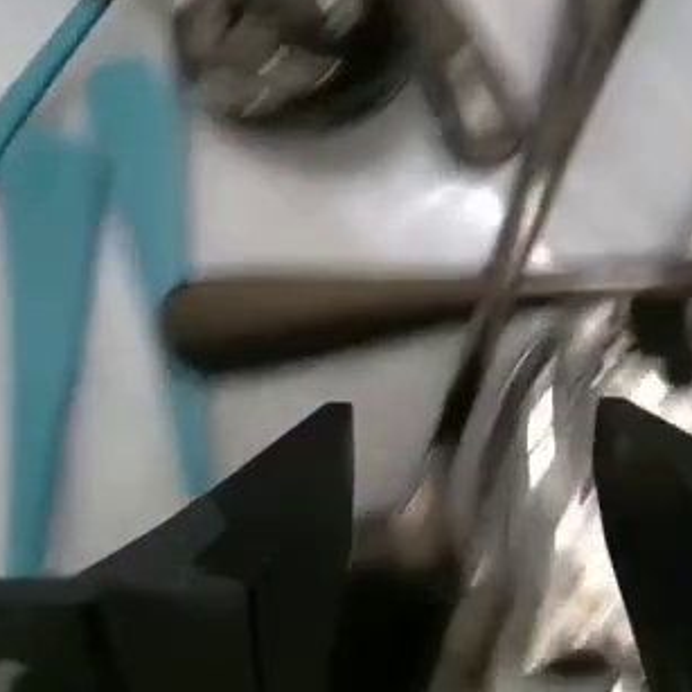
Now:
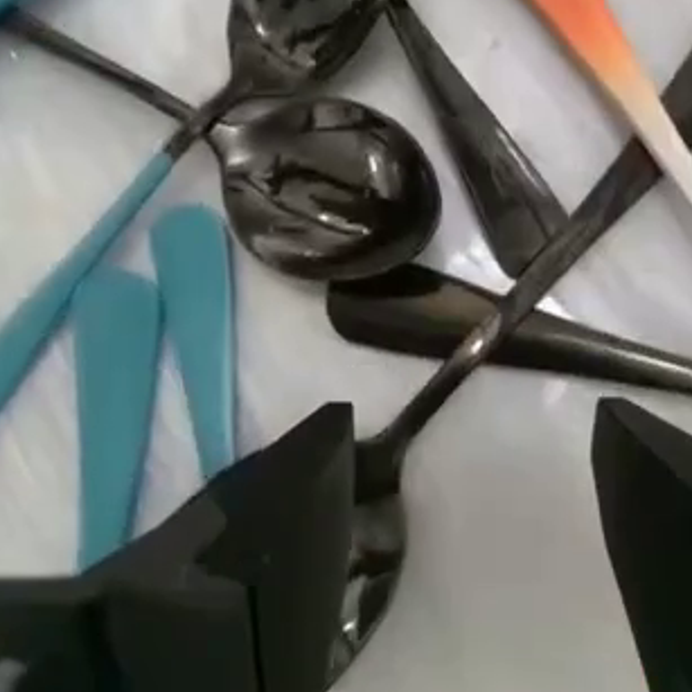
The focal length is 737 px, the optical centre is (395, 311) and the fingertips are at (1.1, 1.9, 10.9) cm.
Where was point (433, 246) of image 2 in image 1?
[393, 115]
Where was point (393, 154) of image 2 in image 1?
out of view
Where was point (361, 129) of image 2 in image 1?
out of view
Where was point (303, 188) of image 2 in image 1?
[255, 31]
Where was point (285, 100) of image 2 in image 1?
out of view
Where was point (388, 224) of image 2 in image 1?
[349, 68]
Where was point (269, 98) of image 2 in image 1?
out of view
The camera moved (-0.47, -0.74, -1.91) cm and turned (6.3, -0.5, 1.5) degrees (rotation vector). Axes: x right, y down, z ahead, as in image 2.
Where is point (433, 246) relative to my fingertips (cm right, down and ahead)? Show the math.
Match in image 1: (393, 115)
Lens distortion: small
Corrected for the turn = (393, 115) rotated by (-6.3, 0.5, -1.5) degrees = (395, 200)
Shift in y = 200 - 246 = -46 px
Pixels from centre = 200 - 311 = -111 px
Depth = (focal length * move down - pixels from centre * move ahead) / shift = (737 * (-0.74) - (-111) * (-1.91)) / (-46) = (-545.38 - 212.01) / (-46) = -757.39 / (-46) = 16.5 cm
Right of the camera = (x - centre x) * depth / focal length = (433 - 395) * 16.5 / 737 = 0.9 cm
Down from the camera = (y - centre y) * depth / focal length = (246 - 311) * 16.5 / 737 = -1.5 cm
Offset = (right, down, depth) - fingertips = (0.9, -1.5, 16.5) - (1.1, 1.9, 10.9) = (-0.2, -3.4, 5.6) cm
Between the fingers? no
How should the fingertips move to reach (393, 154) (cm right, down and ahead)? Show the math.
Match in image 1: out of view, so can't triangulate
Estimated depth ~ 14.8 cm
Right of the camera = (x - centre x) * depth / focal length = (393 - 395) * 14.8 / 737 = 0.0 cm
Down from the camera = (y - centre y) * depth / focal length = (154 - 311) * 14.8 / 737 = -3.2 cm
Offset = (right, down, depth) - fingertips = (0.0, -3.2, 14.8) - (1.1, 1.9, 10.9) = (-1.1, -5.1, 3.9) cm
Between the fingers? no
